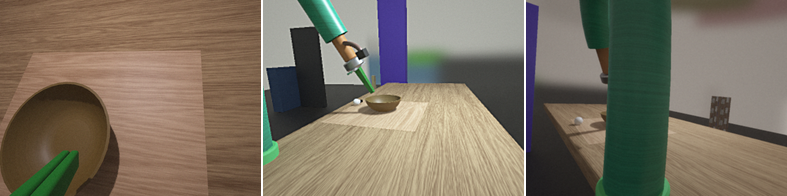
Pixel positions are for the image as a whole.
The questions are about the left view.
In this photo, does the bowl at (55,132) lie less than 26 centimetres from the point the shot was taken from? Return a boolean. true
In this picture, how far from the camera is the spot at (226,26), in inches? about 8.5 inches
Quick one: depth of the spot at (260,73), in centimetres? about 18.0 centimetres
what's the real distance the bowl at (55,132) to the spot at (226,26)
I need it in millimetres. about 296 millimetres
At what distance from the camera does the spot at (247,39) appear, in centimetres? about 20.1 centimetres
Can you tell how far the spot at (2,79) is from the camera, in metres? about 0.260 metres
